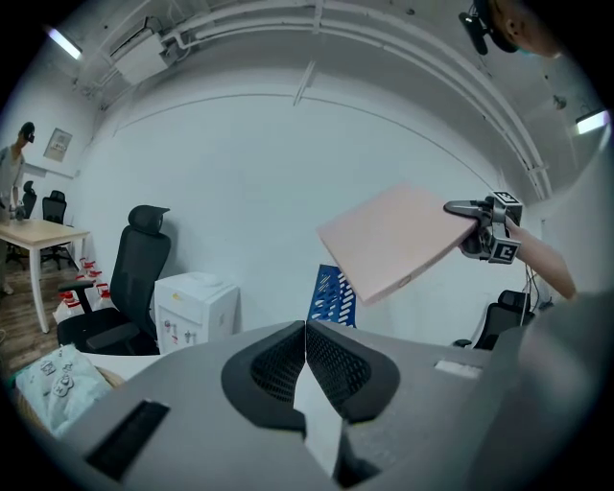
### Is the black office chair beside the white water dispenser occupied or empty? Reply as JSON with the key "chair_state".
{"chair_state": "empty"}

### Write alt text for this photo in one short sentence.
A fisheye view of a white-walled office where a hand-held gripper holds up a flat pale pink object.

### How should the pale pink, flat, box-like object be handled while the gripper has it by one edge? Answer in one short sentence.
Keep a steady grip on its edge and move it slowly so it doesn't tip or slip.

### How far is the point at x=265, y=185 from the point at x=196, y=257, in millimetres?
594mm

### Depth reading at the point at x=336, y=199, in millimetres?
775mm

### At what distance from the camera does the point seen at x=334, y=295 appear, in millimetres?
464mm

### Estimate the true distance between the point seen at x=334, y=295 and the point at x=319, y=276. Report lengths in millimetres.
80mm

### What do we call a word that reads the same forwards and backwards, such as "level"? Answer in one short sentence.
It is called a palindrome.

